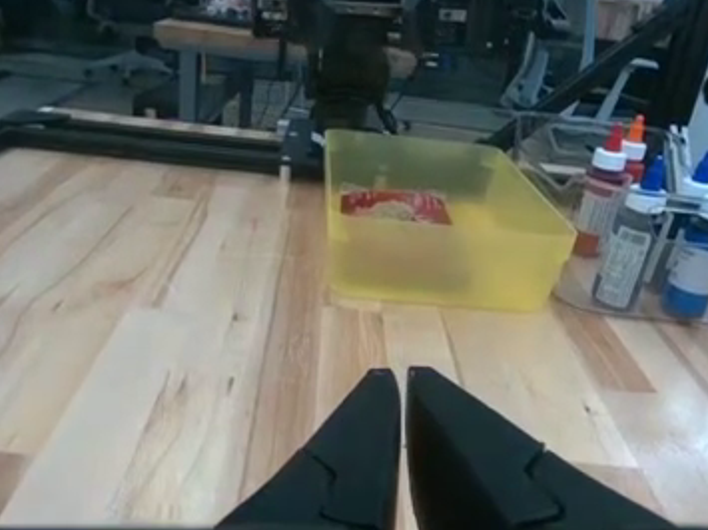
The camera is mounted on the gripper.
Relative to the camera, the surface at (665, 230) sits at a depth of 50.3 centimetres.
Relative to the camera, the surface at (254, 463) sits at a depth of 32.0 centimetres.
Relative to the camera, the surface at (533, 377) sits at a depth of 42.3 centimetres.
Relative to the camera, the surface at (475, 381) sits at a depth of 41.0 centimetres.
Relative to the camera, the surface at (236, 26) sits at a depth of 187.7 centimetres.
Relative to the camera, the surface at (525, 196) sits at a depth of 59.0 centimetres.
